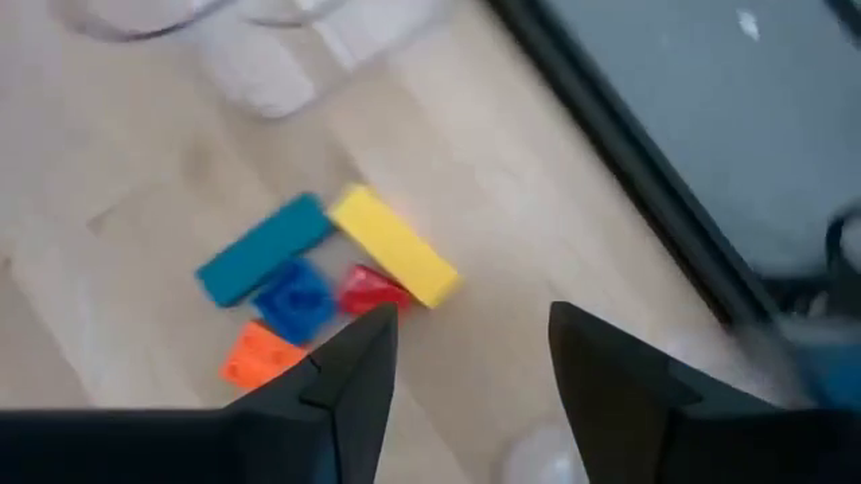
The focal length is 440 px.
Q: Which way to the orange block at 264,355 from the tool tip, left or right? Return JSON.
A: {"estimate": "left"}
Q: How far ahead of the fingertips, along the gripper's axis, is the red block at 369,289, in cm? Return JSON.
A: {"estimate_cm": 10.4}
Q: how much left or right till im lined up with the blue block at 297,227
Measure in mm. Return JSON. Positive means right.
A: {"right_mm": -80}
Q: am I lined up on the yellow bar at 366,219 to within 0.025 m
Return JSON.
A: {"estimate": false}
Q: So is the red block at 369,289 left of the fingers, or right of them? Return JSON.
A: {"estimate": "left"}
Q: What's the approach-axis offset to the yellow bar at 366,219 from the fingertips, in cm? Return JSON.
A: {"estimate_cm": 11.7}
